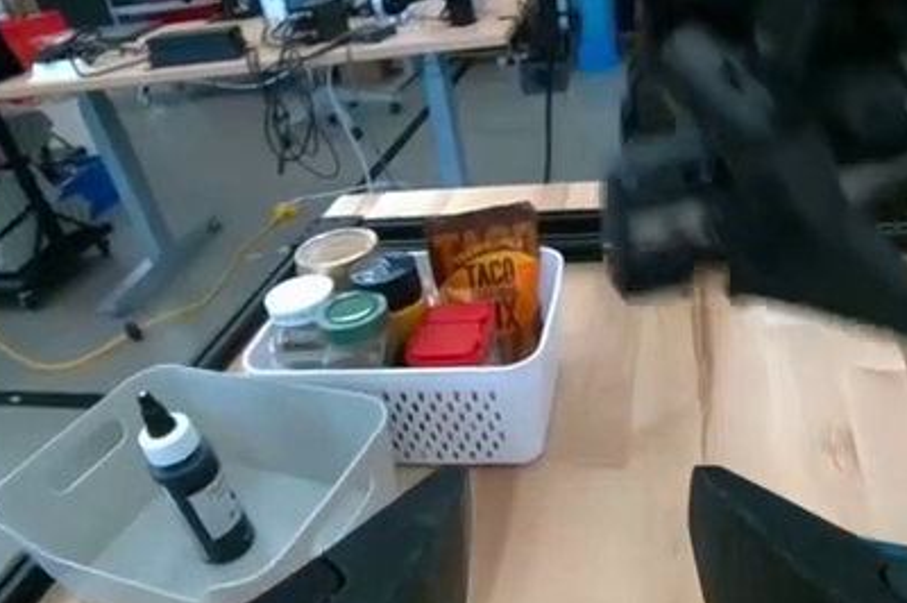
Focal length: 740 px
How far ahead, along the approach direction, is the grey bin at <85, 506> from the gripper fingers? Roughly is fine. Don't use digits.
two hundred eighty-eight millimetres
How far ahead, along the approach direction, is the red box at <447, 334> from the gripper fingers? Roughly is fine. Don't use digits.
three hundred thirty-nine millimetres
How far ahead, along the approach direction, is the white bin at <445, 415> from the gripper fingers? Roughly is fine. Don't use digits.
three hundred nineteen millimetres
